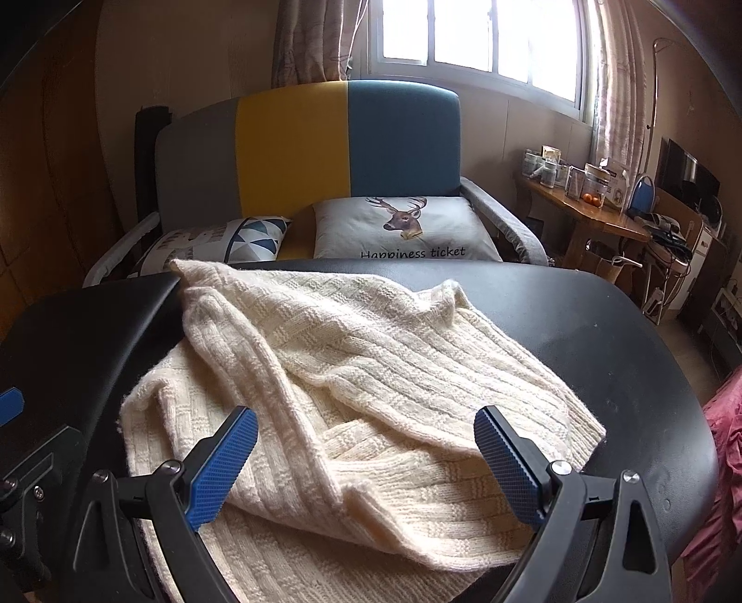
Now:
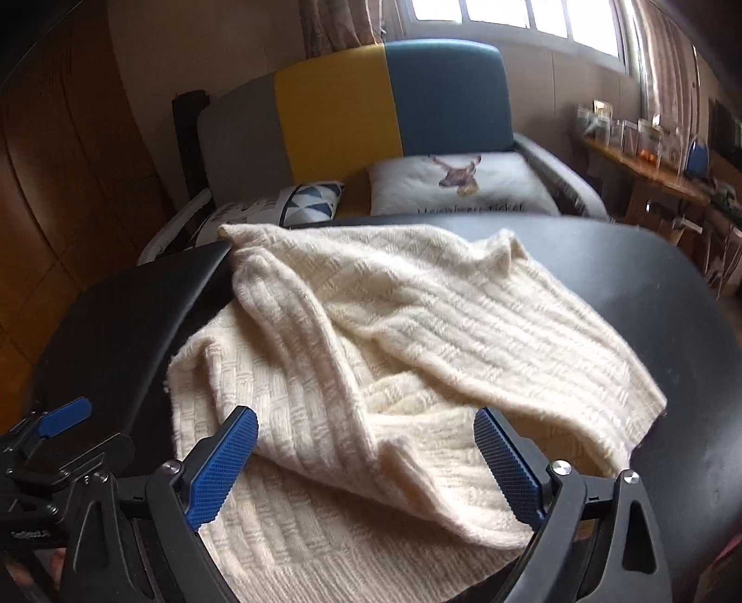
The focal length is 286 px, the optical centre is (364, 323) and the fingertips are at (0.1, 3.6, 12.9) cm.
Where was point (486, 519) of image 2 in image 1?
[446, 548]
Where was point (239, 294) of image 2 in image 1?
[190, 336]
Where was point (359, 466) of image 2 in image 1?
[326, 511]
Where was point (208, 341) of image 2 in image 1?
[161, 383]
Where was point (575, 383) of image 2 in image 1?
[517, 425]
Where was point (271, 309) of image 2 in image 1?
[224, 355]
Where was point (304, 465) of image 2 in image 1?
[270, 510]
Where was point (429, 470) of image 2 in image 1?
[389, 510]
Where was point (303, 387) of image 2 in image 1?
[261, 435]
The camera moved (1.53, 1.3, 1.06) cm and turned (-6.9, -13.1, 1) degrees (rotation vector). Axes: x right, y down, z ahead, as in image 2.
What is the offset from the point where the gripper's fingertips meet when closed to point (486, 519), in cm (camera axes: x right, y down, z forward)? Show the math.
In image 1: (446, 548)
Lens distortion: too large to triangulate
Depth by eye ≈ 12.4 cm
Right of the camera ≈ 7.0 cm
Down from the camera ≈ 11.2 cm
From the fingertips = (right, down, depth) - fingertips = (7.0, 11.2, 12.4) - (0.1, 3.6, 12.9) = (6.9, 7.6, -0.5) cm
Between the fingers? no
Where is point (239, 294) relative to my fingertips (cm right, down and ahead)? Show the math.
In image 1: (190, 336)
Lens distortion: too large to triangulate
Depth by eye ≈ 28.2 cm
Right of the camera ≈ -13.4 cm
Down from the camera ≈ -3.1 cm
From the fingertips = (right, down, depth) - fingertips = (-13.4, -3.1, 28.2) - (0.1, 3.6, 12.9) = (-13.5, -6.7, 15.3) cm
Between the fingers? no
